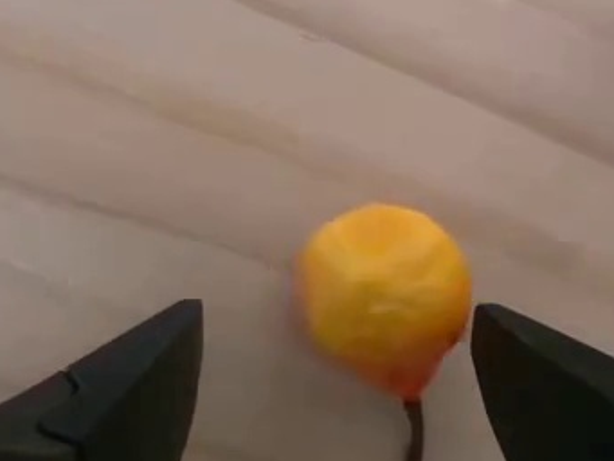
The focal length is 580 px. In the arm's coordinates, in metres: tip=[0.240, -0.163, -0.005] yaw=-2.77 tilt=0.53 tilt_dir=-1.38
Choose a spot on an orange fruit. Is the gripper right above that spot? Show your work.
Orange fruit: at (384, 296)
Where the gripper would land: (351, 322)
Gap right in the image ≈ 0.003 m
Gap up in the image ≈ 0.004 m
Image right, in the arm's axes = (cos(yaw), sin(yaw)) = (cos(-2.77), sin(-2.77)) = (-0.932, -0.363)
Image up, in the arm's axes = (-sin(yaw), cos(yaw)) = (0.363, -0.932)
Move = gap right × image right + gap up × image up = 0.003 × (-0.932, -0.363) + 0.004 × (0.363, -0.932) = (-0.001, -0.005) m
New position = tip + move = (0.240, -0.163) + (-0.001, -0.005) = (0.239, -0.168) m
Distance to move = √((-0.001)² + (-0.005)²) = 0.005 m
Lined up (within 0.02 m)? 0.005 < 0.02, so yes
